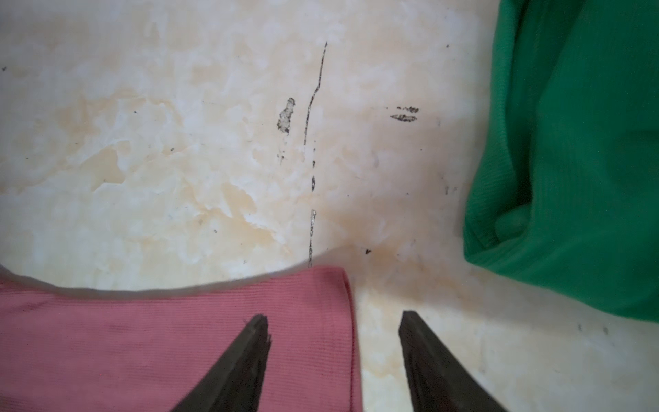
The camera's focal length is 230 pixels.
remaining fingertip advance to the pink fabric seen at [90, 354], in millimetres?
Along the tool axis, the pink fabric seen at [90, 354] sits beyond the tool tip by 38 mm.

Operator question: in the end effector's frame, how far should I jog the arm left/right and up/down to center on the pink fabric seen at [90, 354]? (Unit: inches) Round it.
The in-plane displacement from the gripper axis to the pink fabric seen at [90, 354] amounts to 7 in to the left and 3 in down.

